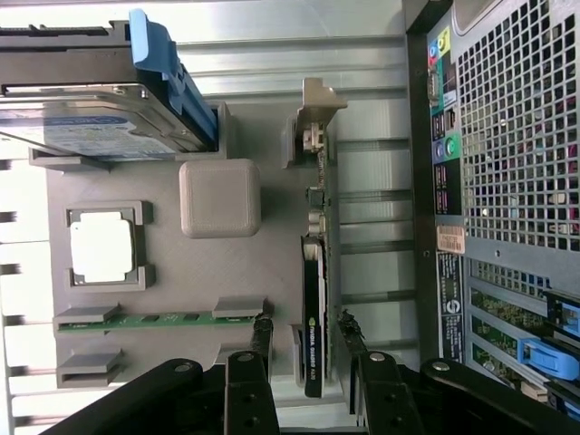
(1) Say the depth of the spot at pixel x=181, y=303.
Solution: Looks like 26.9cm.
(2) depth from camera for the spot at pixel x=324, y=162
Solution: It's 20.3cm away.
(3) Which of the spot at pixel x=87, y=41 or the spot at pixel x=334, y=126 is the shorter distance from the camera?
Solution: Closer: the spot at pixel x=87, y=41
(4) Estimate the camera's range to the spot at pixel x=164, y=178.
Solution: I'd say 26.6cm.
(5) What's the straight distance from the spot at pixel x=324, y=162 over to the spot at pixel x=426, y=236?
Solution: The distance is about 11.1cm.
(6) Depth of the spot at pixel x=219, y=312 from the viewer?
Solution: Maybe 24.8cm.
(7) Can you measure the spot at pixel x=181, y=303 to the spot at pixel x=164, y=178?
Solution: That's roughly 9.4cm.
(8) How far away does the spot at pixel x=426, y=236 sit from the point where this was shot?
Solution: It's 26.4cm away.
